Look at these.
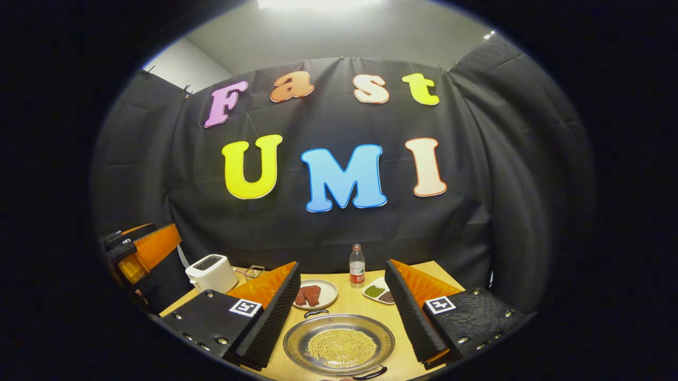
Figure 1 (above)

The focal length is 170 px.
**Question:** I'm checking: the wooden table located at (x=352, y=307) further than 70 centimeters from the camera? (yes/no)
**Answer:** No.

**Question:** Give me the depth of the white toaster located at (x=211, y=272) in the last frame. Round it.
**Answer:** Roughly 42 centimeters.

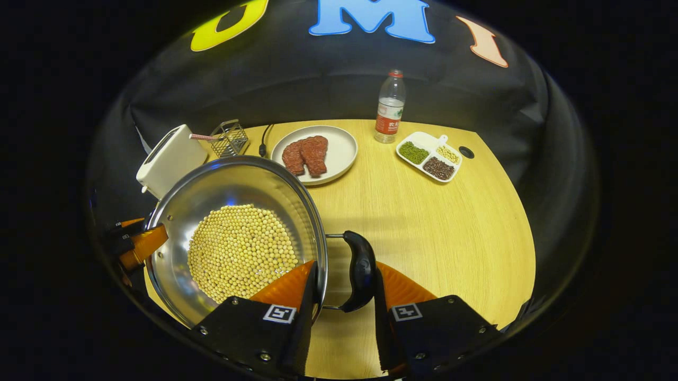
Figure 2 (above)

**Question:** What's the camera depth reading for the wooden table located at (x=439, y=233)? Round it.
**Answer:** Roughly 28 centimeters.

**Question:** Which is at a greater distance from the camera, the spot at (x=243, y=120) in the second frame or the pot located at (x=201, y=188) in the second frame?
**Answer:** The spot at (x=243, y=120) in the second frame.

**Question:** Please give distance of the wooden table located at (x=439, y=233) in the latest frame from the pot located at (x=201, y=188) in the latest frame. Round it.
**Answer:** Roughly 43 centimeters.

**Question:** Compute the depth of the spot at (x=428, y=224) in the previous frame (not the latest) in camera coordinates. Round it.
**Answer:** Roughly 71 centimeters.

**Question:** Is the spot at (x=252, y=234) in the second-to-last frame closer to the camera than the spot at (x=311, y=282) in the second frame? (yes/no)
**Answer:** No.

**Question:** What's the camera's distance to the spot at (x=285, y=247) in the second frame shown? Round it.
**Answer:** Roughly 20 centimeters.

